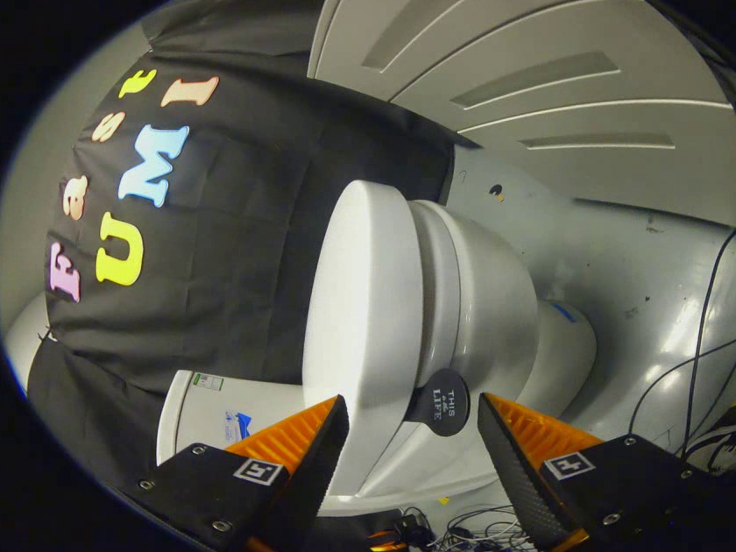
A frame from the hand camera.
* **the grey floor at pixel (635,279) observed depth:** 38.0 centimetres
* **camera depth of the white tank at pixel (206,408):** 41.5 centimetres
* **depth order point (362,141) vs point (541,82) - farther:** point (362,141)
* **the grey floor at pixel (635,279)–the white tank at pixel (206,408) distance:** 90.9 centimetres
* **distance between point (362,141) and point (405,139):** 20.0 centimetres
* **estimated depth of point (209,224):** 97.0 centimetres
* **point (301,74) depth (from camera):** 84.5 centimetres
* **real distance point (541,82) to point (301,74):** 110.5 centimetres
